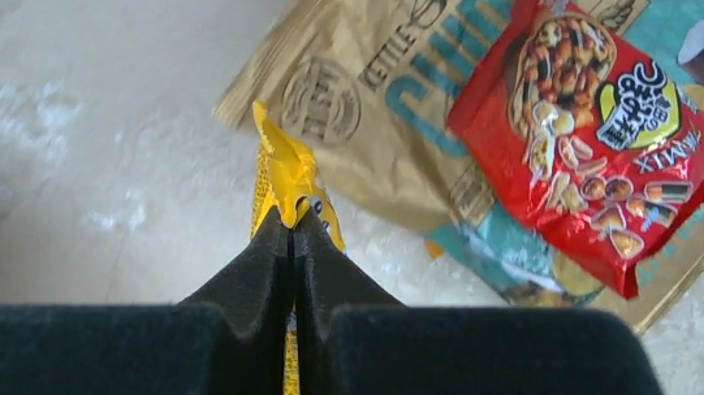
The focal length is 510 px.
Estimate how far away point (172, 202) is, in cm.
33.3
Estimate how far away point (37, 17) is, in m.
0.334
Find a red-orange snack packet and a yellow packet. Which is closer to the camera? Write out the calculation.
Red-orange snack packet: pixel (581, 133), depth ≈ 23.6 cm
Yellow packet: pixel (289, 185), depth ≈ 13.5 cm
Comparison: 13.5 < 23.6
Closer to the camera: yellow packet
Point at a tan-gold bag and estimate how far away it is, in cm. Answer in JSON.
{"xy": [363, 65], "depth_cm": 26.3}
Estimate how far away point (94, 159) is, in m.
0.335
